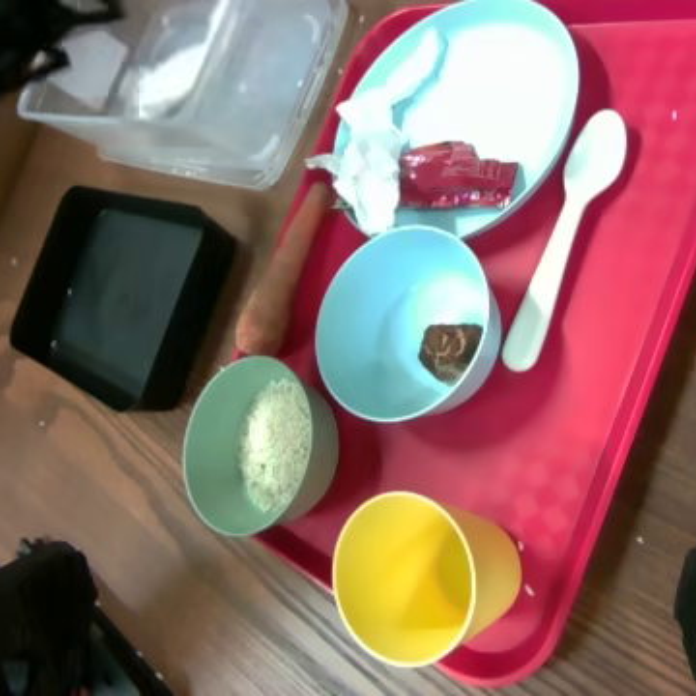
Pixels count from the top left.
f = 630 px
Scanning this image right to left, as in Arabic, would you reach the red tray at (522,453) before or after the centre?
Before
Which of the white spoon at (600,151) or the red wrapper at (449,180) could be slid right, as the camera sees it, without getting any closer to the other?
The white spoon
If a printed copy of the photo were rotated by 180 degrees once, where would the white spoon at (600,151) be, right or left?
Left
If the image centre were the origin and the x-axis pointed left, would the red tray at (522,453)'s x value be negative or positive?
Negative
